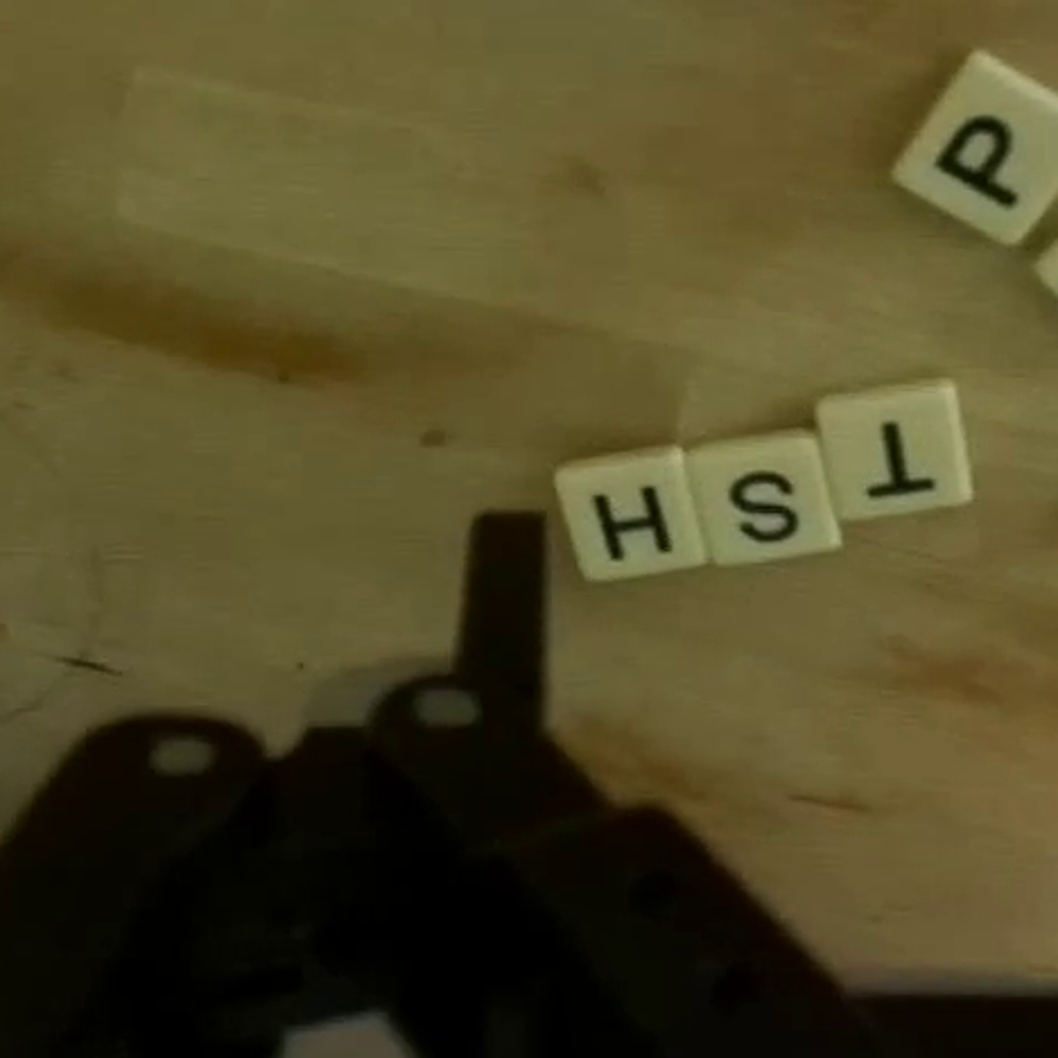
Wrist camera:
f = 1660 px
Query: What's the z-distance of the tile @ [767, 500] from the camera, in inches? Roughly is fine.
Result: 9 in
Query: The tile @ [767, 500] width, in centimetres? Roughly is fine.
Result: 2 cm
